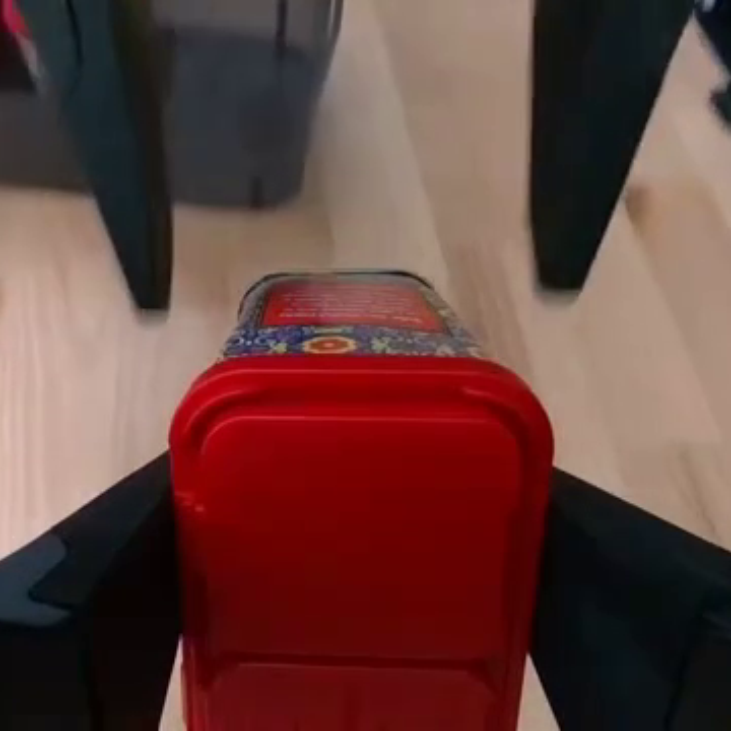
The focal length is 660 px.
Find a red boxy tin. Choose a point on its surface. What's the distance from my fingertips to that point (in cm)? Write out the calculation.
Where the fingertips would meet: at (338, 487), depth ≈ 11.0 cm
Red boxy tin: at (360, 437), depth ≈ 7.7 cm
Ahead = object depth − fingertip depth = 7.7 − 11.0 = -3.3 cm
Right of the fingertips ≈ 0.0 cm
Down from the fingertips ≈ -1.1 cm
Straight-line distance = √(ahead² + right² + down²) = √((-3.3)² + 0.0² + (-1.1)²) = 3.5 cm
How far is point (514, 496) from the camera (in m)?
0.079
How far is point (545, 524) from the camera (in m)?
0.082
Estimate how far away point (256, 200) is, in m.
0.288
